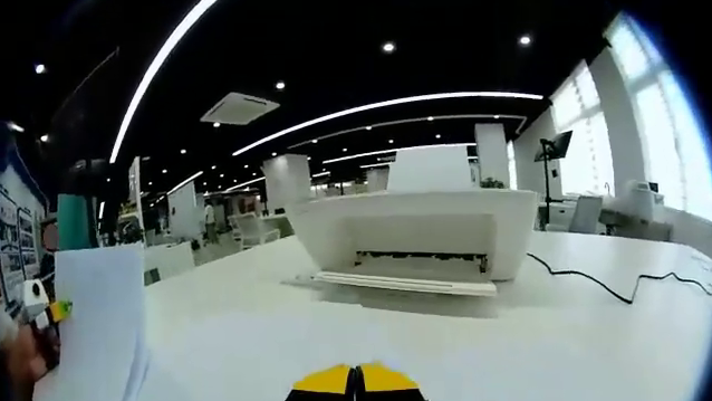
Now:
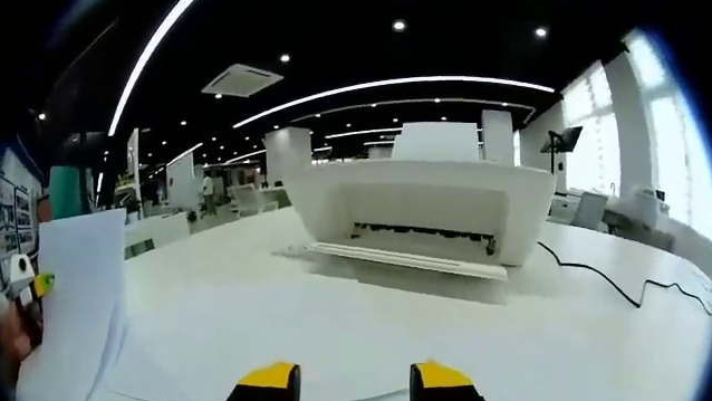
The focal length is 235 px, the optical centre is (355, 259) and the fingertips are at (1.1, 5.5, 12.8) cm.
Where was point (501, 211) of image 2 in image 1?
[490, 233]
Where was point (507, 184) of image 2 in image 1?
[493, 208]
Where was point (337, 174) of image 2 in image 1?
[340, 208]
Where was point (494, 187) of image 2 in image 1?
[482, 211]
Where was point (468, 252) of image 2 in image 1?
[462, 272]
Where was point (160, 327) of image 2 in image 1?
[180, 354]
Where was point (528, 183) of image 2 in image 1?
[513, 205]
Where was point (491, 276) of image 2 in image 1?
[482, 293]
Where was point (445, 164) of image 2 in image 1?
[434, 195]
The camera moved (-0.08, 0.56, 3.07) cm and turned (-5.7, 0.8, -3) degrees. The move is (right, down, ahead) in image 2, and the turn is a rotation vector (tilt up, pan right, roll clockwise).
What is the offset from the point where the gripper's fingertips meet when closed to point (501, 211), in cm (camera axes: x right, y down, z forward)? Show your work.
Match in image 1: (490, 233)
Lens distortion: too large to triangulate
Depth ≈ 26.4 cm
Right of the camera ≈ 19.4 cm
Down from the camera ≈ -6.3 cm
From the fingertips = (right, down, depth) - fingertips = (19.4, -6.3, 26.4) - (1.1, 5.5, 12.8) = (18.3, -11.8, 13.6) cm
Between the fingers? no
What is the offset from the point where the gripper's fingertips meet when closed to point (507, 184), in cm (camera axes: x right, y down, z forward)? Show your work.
Match in image 1: (493, 208)
Lens distortion: too large to triangulate
Depth ≈ 22.4 cm
Right of the camera ≈ 17.9 cm
Down from the camera ≈ -8.7 cm
From the fingertips = (right, down, depth) - fingertips = (17.9, -8.7, 22.4) - (1.1, 5.5, 12.8) = (16.8, -14.2, 9.6) cm
Between the fingers? no
